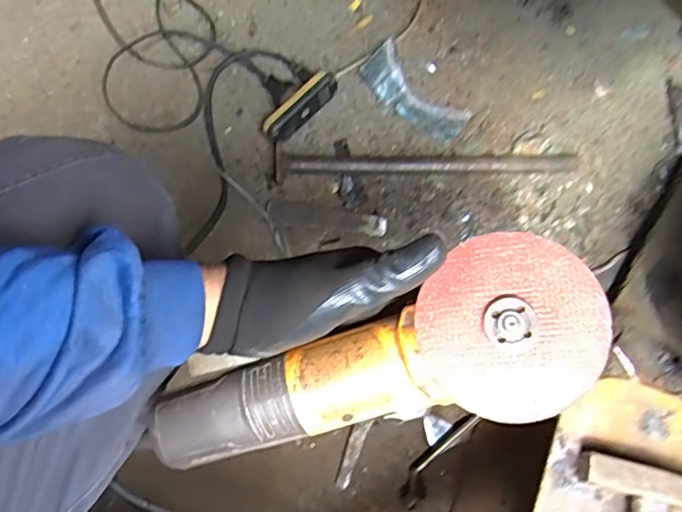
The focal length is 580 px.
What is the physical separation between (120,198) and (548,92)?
56.8 centimetres

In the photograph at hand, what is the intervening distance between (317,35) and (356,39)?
5.2cm

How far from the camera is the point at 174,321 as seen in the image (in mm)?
325

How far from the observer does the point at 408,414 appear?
1.195 feet

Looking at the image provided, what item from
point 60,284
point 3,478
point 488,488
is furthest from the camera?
point 488,488

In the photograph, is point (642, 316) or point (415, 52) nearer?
point (642, 316)

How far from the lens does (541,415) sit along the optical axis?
1.027 feet

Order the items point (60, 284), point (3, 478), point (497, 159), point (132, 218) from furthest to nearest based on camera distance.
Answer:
1. point (497, 159)
2. point (132, 218)
3. point (3, 478)
4. point (60, 284)

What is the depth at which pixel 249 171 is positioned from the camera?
2.403ft

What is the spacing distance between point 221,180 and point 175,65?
0.559 ft

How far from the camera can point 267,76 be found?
28.92 inches

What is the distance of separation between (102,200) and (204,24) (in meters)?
0.457

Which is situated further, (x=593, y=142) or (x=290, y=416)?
(x=593, y=142)

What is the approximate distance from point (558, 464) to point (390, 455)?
0.275m

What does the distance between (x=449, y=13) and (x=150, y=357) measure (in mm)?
636

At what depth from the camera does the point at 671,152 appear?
724 millimetres

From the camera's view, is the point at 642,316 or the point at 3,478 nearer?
the point at 3,478

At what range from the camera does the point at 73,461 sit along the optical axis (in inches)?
14.74

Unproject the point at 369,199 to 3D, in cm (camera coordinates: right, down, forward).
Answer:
(3.6, -7.0, 72.3)

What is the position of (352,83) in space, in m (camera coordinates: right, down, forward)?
(0.014, -0.224, 0.749)

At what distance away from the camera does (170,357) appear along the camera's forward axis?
0.345 metres

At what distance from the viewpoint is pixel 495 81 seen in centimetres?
75.0

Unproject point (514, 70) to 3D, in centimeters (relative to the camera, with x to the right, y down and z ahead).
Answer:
(22.5, -24.2, 75.3)
